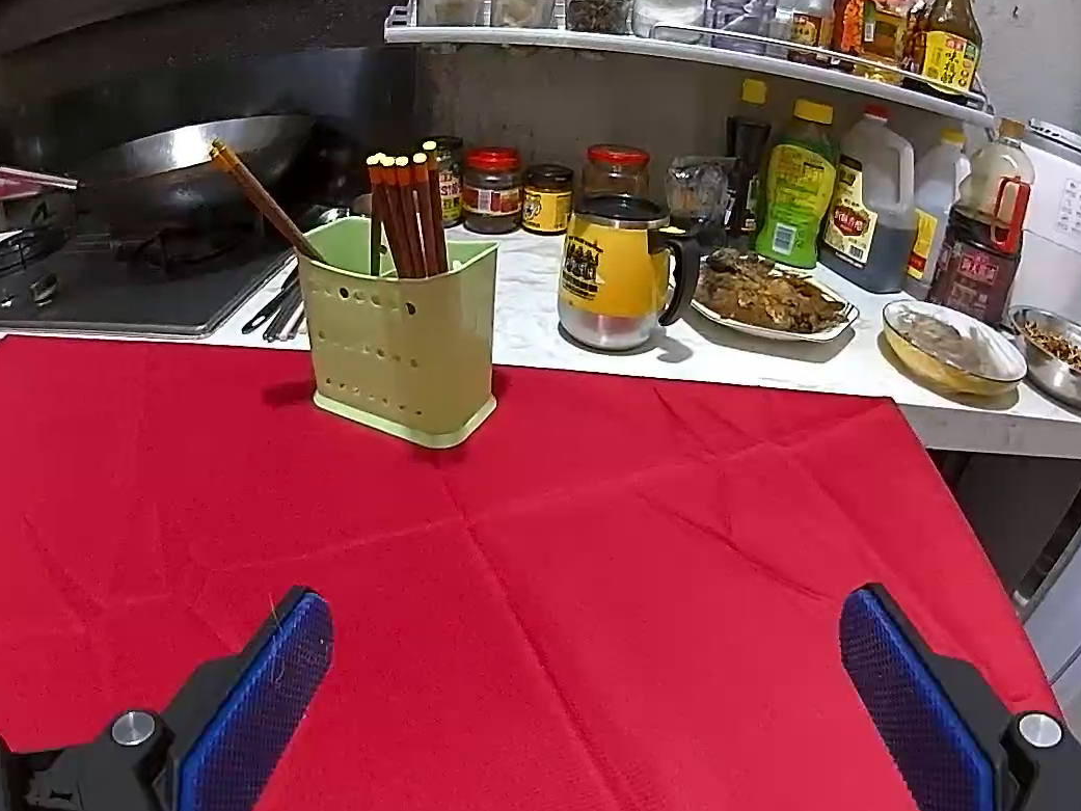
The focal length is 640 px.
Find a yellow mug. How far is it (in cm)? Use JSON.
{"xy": [618, 241], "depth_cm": 53.6}
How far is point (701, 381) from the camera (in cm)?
57.3
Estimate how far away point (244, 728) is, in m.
0.07
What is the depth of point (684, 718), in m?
0.29
